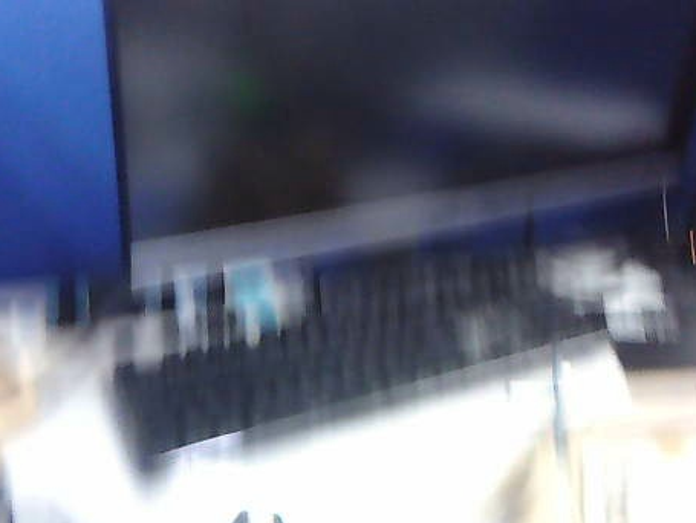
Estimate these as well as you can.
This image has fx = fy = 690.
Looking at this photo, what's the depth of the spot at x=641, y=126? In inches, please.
around 26.7 inches
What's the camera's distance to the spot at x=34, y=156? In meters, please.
around 0.612 meters
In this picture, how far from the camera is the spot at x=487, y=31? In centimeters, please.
around 54.2 centimeters
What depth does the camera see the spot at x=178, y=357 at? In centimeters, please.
around 54.7 centimeters
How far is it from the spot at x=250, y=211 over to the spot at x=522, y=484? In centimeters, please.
around 26.1 centimeters
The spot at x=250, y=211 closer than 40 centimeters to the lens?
nope
